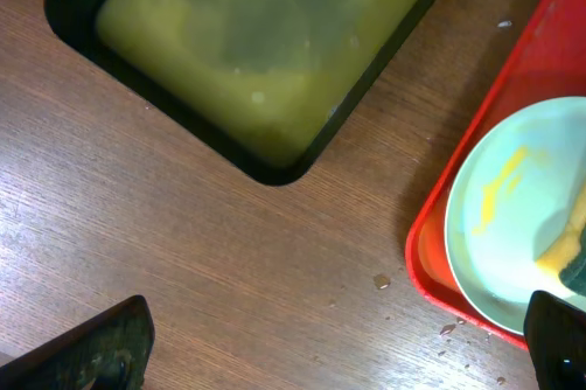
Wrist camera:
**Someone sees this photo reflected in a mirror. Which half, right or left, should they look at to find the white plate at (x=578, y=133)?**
left

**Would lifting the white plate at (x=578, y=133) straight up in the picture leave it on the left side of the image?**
no

